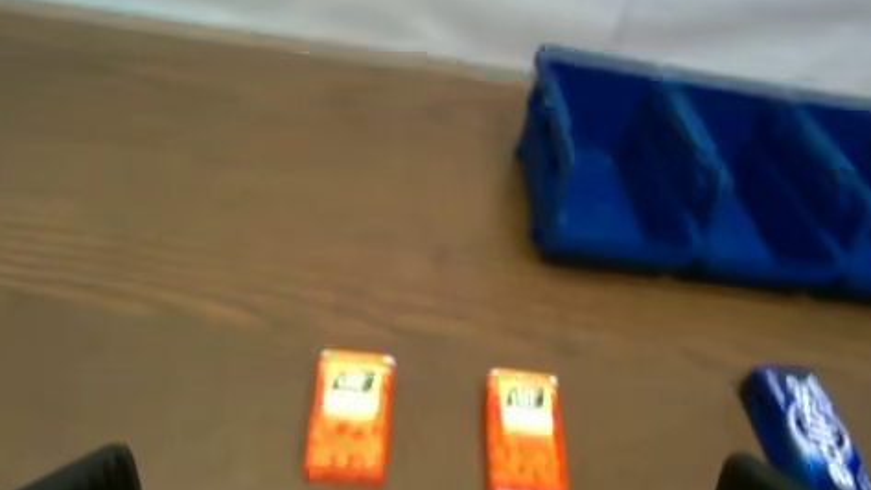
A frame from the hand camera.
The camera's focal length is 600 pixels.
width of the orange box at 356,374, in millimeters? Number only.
36
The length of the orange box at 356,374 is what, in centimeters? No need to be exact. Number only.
7
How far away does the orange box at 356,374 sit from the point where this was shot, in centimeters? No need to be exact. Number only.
30
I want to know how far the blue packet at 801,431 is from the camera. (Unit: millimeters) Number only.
307
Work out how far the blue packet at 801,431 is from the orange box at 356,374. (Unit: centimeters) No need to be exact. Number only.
23
